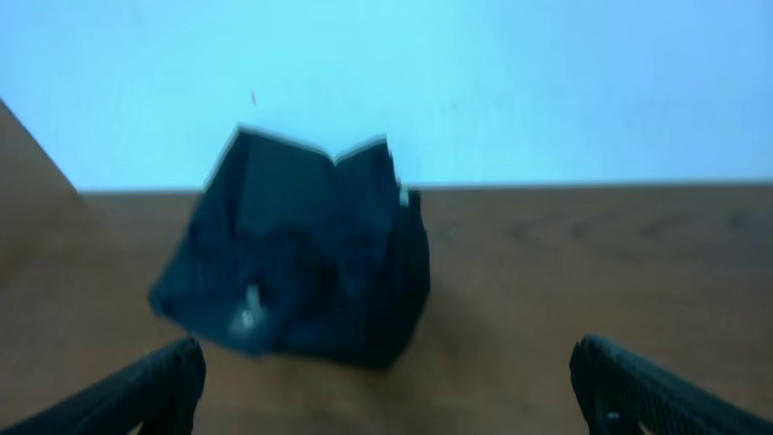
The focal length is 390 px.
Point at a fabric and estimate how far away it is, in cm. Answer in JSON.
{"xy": [296, 276], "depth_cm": 42.3}
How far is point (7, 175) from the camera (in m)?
0.567
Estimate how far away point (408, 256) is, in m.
0.505
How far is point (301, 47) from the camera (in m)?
0.486
